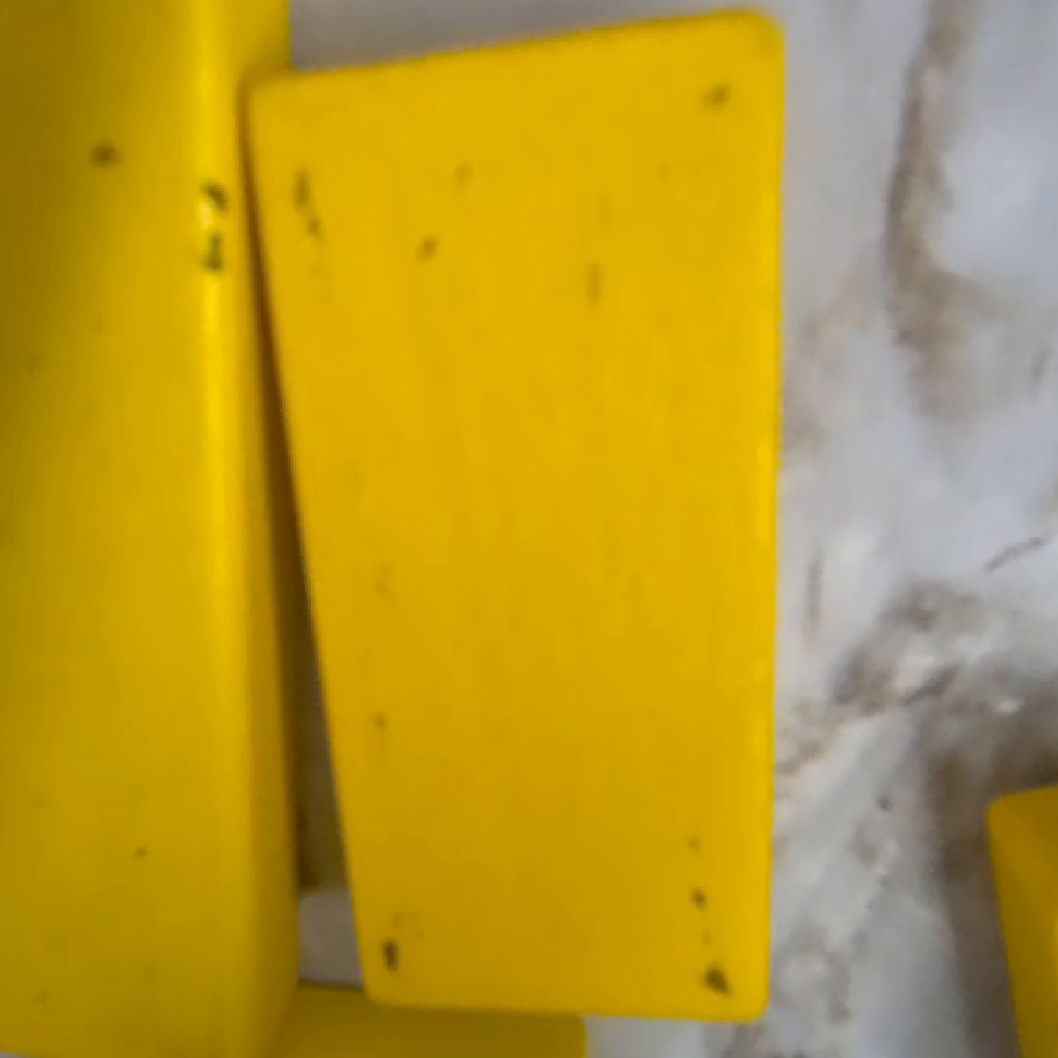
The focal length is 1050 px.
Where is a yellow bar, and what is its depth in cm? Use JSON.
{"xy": [514, 210], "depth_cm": 5.8}
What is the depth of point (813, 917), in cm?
8.5
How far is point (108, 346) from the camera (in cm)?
6.5
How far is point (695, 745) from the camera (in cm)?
6.7
